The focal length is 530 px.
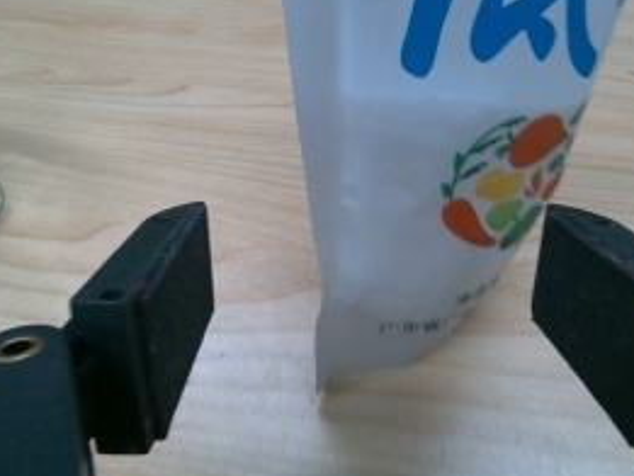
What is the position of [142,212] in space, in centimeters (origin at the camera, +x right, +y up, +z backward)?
(-6.8, 1.0, -20.6)

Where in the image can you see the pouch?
(460,137)

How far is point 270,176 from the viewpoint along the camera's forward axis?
218mm

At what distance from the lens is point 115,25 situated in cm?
32.0

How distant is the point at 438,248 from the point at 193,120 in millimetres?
164

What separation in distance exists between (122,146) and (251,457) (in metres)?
0.154

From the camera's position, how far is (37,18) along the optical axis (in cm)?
33.1

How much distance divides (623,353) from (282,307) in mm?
112

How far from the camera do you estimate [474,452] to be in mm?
138

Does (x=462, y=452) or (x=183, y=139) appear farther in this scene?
(x=183, y=139)

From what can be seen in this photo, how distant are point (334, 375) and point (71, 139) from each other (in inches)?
6.66

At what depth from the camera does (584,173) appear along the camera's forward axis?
0.692 feet

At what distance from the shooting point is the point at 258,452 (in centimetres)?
14.1

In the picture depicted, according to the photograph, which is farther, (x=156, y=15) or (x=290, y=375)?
(x=156, y=15)

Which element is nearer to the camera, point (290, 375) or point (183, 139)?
point (290, 375)

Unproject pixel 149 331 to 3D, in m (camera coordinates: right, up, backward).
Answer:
(-0.023, -0.013, -0.072)

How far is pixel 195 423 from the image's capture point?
0.148 meters

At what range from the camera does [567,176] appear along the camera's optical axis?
211mm
